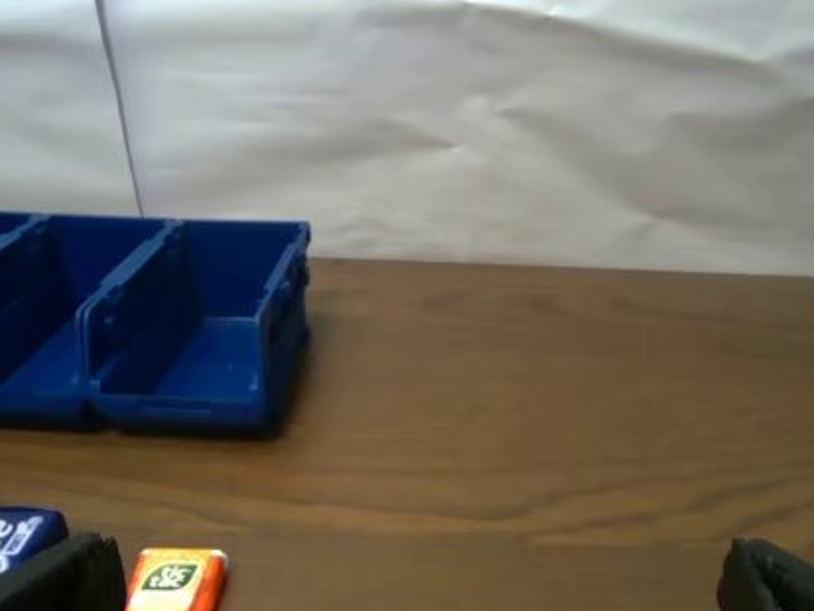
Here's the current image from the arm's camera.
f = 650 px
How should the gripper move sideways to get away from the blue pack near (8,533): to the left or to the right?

right

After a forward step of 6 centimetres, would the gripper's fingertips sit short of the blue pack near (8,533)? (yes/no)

yes

